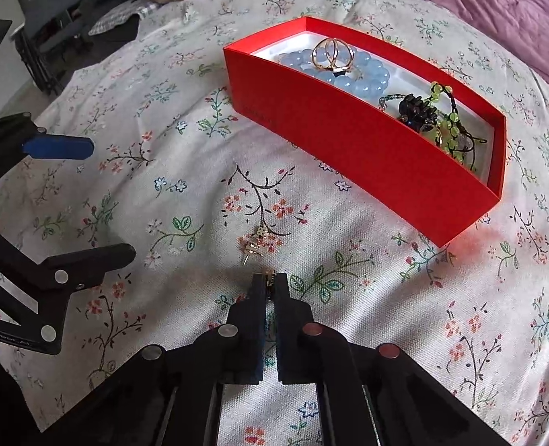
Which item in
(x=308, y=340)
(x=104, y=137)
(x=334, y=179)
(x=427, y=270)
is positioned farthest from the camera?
(x=104, y=137)

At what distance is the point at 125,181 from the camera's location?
0.152 m

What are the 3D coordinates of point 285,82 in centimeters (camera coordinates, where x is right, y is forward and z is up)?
(0.7, 12.3, 7.9)

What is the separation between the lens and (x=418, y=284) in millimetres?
115

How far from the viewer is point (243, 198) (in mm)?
144

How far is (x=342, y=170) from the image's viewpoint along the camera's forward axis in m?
0.146

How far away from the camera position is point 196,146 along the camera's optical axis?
0.539ft

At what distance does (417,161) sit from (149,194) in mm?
158

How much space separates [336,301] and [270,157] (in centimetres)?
9.6

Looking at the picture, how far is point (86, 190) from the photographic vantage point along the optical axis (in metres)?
0.152

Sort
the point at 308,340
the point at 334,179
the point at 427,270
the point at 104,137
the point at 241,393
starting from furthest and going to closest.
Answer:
the point at 104,137 > the point at 334,179 > the point at 427,270 > the point at 241,393 > the point at 308,340

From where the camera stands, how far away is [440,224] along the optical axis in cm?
11.4

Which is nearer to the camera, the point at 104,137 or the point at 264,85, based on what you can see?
the point at 264,85

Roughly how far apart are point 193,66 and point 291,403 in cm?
29.1

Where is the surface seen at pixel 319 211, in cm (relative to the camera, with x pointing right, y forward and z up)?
(2.6, 13.8, 0.6)

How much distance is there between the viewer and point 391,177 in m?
0.120

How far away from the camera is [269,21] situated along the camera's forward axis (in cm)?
25.7

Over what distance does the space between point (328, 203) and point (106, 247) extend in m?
0.126

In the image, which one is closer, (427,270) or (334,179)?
(427,270)

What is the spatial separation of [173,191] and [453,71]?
1.070ft

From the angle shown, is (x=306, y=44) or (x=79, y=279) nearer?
(x=79, y=279)

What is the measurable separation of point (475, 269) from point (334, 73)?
149 millimetres

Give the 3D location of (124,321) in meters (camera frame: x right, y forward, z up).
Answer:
(-0.087, 0.117, -0.058)
